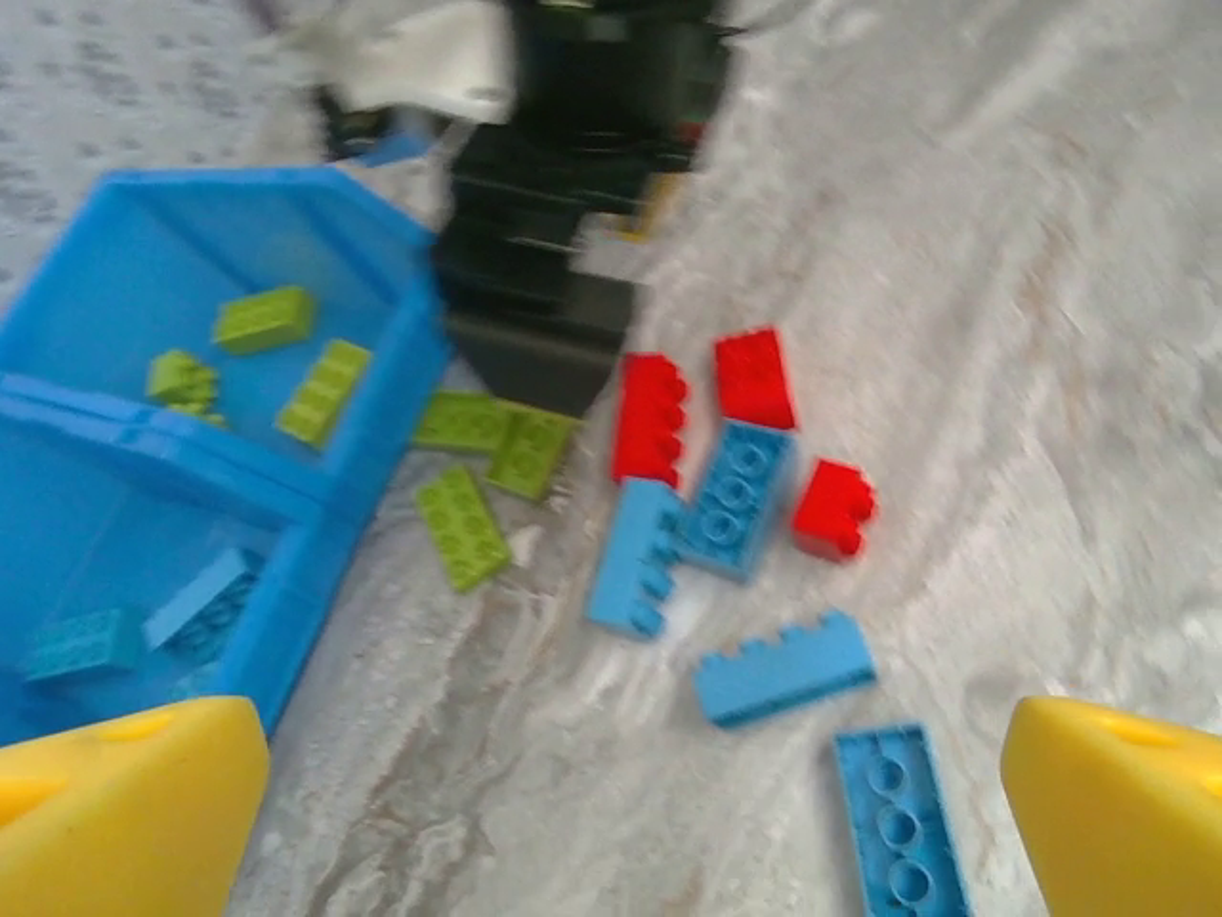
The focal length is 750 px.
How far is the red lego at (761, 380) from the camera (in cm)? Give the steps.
True size ≈ 3.1 cm
Edge pixels: (718, 390), (786, 376)
Size in the image = √((786 - 718)² + (390 - 376)²) = 69 px
Depth = focal length × true size / size in the image = 750 × 3.1 / 69 = 33.7 cm
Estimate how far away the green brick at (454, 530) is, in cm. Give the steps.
True size ≈ 3.1 cm
Edge pixels: (434, 540), (489, 514)
Size in the image = √((489 - 434)² + (540 - 514)²) = 61 px
Depth = focal length × true size / size in the image = 750 × 3.1 / 61 = 38.1 cm
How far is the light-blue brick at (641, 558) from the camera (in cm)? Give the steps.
True size ≈ 6.4 cm
Edge pixels: (620, 631), (663, 485)
Size in the image = √((663 - 620)² + (631 - 485)²) = 152 px
Depth = focal length × true size / size in the image = 750 × 6.4 / 152 = 31.6 cm
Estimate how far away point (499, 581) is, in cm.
36.4
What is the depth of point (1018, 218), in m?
0.352
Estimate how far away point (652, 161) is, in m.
0.218
